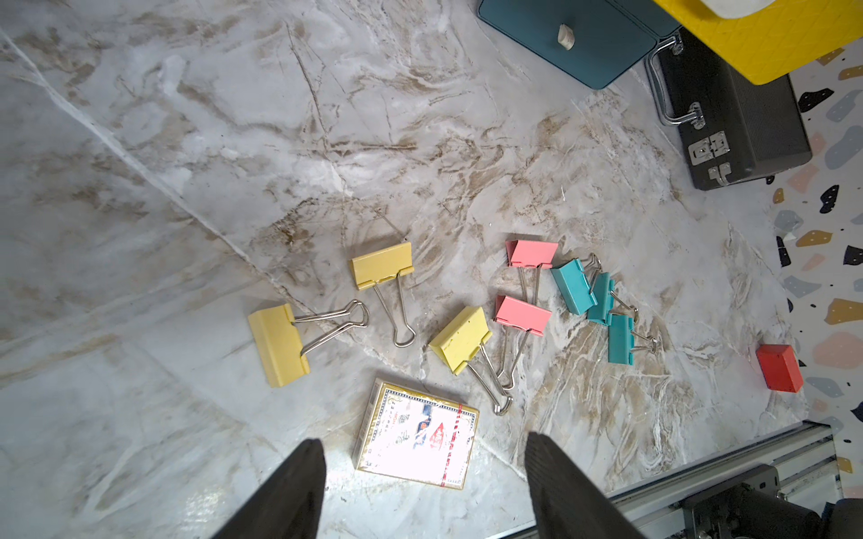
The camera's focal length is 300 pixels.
> Is the gripper lined up with the printed card pack near (x=416, y=436) to within 5 cm?
A: No B: Yes
A
> After a 5 cm push forward along its pointing axis, is the end effector still shy of the printed card pack near (x=416, y=436)?
A: Yes B: No
A
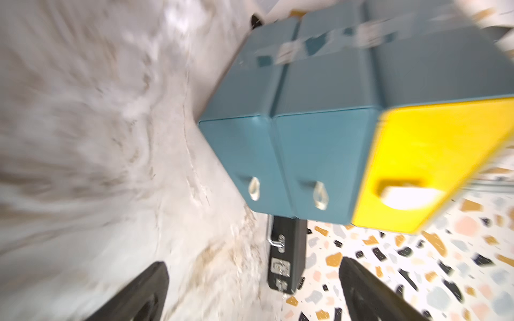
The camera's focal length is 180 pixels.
> After a 13 cm push forward along its pointing axis, is the end effector still shy of the drawer near (x=320, y=156)?
A: No B: Yes
A
